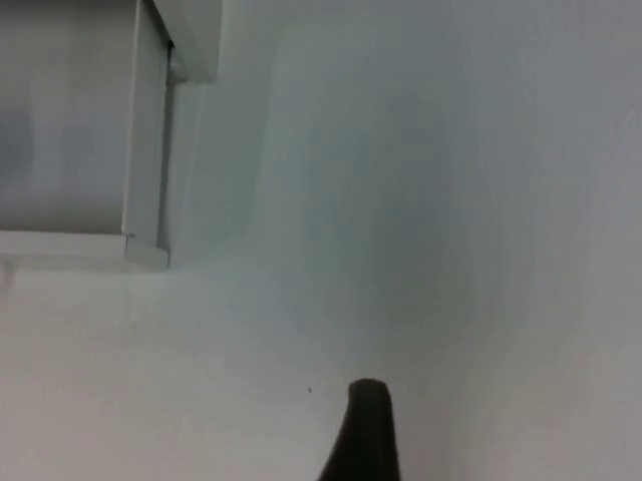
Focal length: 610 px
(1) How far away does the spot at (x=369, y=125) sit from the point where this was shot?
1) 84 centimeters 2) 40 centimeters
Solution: 2)
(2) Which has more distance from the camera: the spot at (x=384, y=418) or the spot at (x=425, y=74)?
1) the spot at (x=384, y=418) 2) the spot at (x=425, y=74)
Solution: 2)
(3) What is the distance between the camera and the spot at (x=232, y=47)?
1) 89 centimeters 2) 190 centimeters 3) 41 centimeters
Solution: 3)
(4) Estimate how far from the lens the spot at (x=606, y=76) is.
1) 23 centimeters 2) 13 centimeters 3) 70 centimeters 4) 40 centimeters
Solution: 4)
